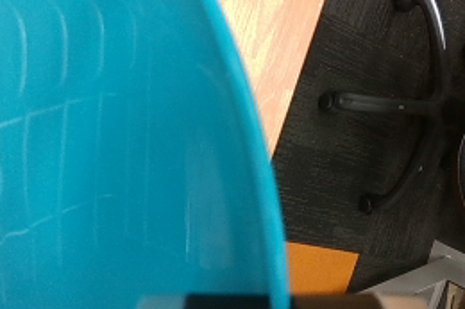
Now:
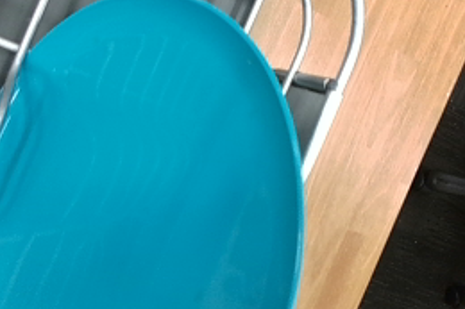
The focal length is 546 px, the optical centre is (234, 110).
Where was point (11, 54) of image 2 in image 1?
out of view
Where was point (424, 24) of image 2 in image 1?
out of view
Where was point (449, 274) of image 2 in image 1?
[361, 184]
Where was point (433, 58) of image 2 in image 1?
out of view
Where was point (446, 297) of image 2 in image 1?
[359, 205]
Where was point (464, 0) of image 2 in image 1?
out of view
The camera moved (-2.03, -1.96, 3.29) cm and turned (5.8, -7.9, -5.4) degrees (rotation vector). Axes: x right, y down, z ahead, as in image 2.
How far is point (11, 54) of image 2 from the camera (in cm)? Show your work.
Match in image 1: out of view, so can't triangulate
Depth by eye ≈ 25.4 cm
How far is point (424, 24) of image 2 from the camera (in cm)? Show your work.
Match in image 1: out of view, so can't triangulate
Depth by eye ≈ 38.3 cm
